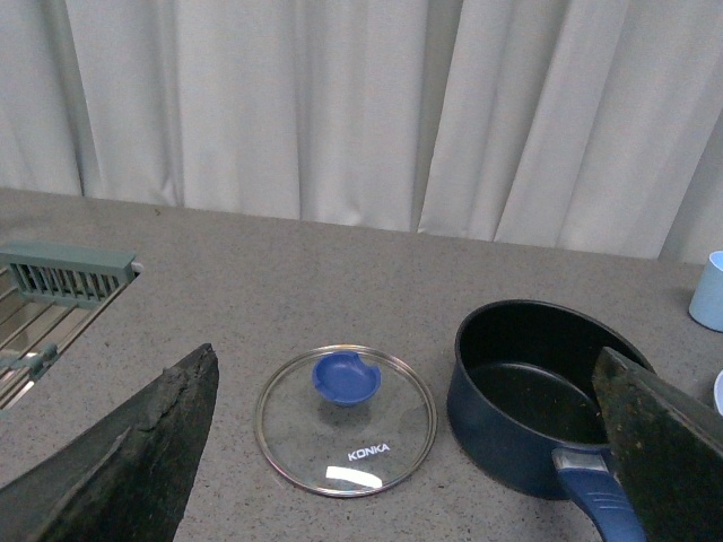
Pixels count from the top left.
Question: How much should the hand move in the plane at right angles to the fingers to point right at the dark navy round saucepan?
Answer: right: 14.9 cm, then down: 26.3 cm

Question: find the forward offset of the dark navy round saucepan from the fingertips along the tool axis
Answer: roughly 23.6 cm

